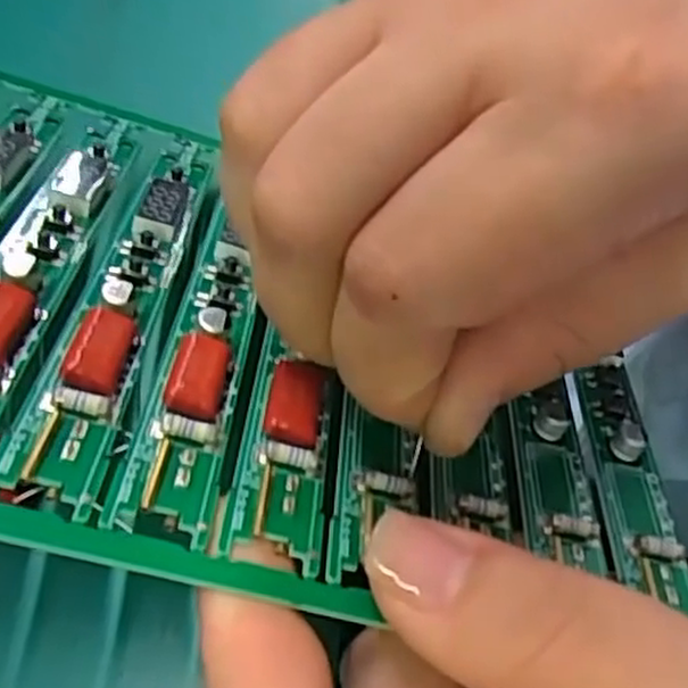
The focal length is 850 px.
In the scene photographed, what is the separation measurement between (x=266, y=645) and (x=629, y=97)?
0.287 feet

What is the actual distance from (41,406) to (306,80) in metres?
0.06

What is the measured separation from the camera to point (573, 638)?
114 mm

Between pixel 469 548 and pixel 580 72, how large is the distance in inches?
2.71

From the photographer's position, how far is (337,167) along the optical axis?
115 mm

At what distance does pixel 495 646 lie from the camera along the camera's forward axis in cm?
11.5

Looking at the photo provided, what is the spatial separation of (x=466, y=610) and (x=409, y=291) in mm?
44

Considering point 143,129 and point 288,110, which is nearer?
point 288,110

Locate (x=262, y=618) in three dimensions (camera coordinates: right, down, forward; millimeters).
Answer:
(-11, 38, 121)

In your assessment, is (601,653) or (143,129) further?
(143,129)

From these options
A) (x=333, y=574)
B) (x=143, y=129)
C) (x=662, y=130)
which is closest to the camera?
(x=662, y=130)

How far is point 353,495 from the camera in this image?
0.14 metres

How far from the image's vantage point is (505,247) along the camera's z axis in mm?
111

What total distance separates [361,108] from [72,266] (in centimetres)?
7.1

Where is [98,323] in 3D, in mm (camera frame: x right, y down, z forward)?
(-41, -4, 144)

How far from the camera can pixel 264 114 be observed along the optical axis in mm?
125

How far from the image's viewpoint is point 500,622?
0.382 ft

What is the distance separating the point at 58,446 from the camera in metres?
0.13

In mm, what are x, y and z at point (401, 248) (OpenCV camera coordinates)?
(8, -13, 113)

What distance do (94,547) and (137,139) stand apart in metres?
0.11

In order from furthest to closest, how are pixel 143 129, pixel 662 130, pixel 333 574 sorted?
pixel 143 129, pixel 333 574, pixel 662 130

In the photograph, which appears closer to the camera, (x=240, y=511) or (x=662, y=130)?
(x=662, y=130)

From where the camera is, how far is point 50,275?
0.16m
